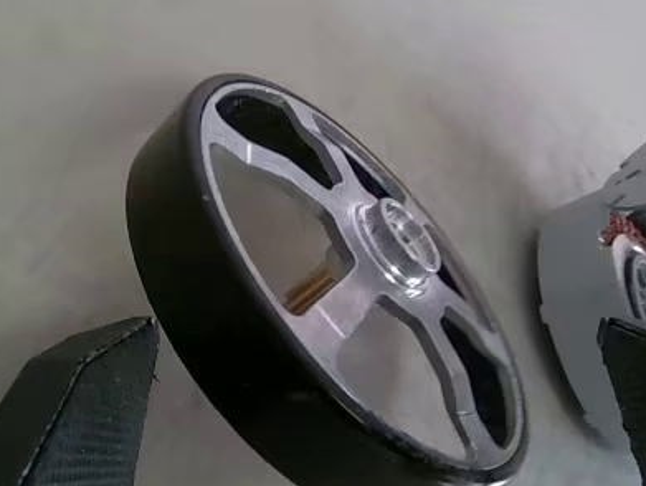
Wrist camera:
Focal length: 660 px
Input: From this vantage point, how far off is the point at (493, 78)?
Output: Roughly 26.5 cm.
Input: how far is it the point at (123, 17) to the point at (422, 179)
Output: Roughly 10.0 cm.
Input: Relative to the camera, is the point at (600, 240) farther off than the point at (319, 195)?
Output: Yes.
